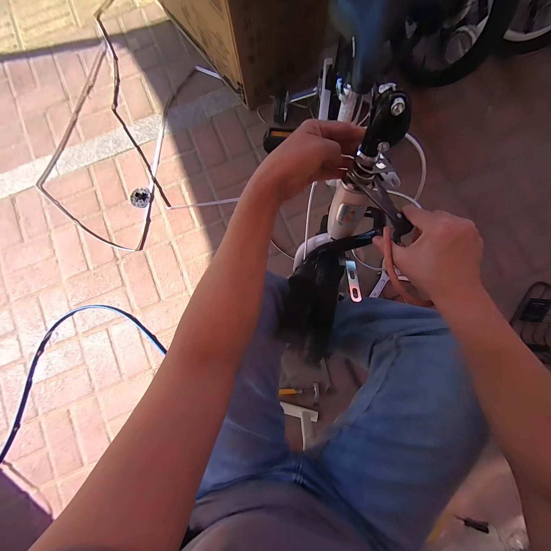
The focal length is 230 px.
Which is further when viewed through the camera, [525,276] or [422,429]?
[525,276]

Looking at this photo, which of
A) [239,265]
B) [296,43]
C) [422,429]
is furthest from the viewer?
[296,43]

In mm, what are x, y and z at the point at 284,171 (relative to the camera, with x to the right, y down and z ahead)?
(10, -111, 250)

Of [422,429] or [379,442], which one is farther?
[379,442]

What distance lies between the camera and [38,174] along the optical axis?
0.862 metres

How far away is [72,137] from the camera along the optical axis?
860 millimetres

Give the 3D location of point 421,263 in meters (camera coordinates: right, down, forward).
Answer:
(0.165, -0.013, 0.265)

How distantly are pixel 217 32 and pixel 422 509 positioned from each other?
3.734 ft

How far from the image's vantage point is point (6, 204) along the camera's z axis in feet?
2.754

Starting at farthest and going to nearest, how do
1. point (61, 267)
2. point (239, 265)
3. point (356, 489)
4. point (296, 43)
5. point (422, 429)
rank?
point (61, 267) → point (296, 43) → point (356, 489) → point (422, 429) → point (239, 265)

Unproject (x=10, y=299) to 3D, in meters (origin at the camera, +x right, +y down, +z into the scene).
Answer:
(-0.932, 0.083, 0.824)

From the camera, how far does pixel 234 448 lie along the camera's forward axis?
33.2 centimetres

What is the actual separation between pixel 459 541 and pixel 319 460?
73.1 centimetres

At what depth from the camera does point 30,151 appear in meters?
0.847

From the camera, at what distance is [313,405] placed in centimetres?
74.3

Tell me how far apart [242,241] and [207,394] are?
155mm

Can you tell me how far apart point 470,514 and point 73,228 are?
1.561m

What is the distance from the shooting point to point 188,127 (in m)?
0.872

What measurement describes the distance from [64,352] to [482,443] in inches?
43.50

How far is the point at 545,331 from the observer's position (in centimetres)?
66.1

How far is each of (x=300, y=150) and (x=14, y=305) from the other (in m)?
1.128

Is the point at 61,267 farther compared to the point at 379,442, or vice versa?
the point at 61,267

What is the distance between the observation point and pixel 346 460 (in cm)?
35.7
